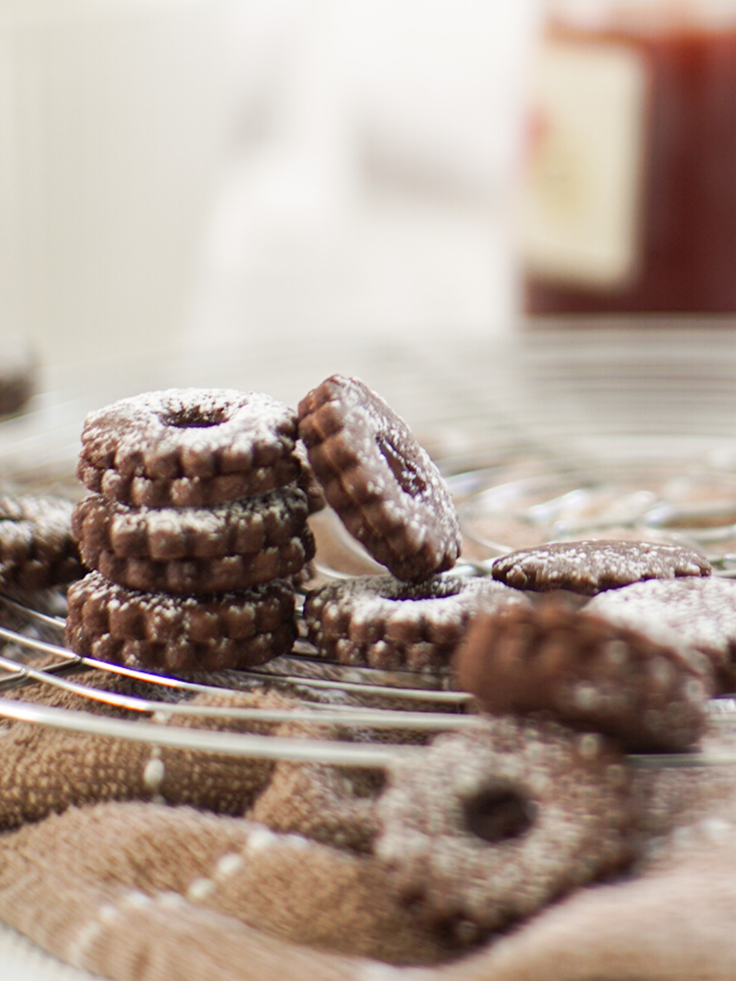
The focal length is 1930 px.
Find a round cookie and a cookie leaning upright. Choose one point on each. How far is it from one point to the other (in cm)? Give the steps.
Round cookie: pixel (503, 822), depth ≈ 31.6 cm
Cookie leaning upright: pixel (379, 479), depth ≈ 35.1 cm
Offset across the image ≈ 6.0 cm
Depth offset = 35.1 - 31.6 = 3.5 cm
Straight-line distance = sqrt(offset across the image^2 + depth offset^2) = sqrt(6.0^2 + 3.5^2) = 6.9 cm
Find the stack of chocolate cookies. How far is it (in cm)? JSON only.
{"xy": [189, 532], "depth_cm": 34.8}
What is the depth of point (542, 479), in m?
0.514
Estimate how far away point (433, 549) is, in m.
0.357
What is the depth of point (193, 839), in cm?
33.2
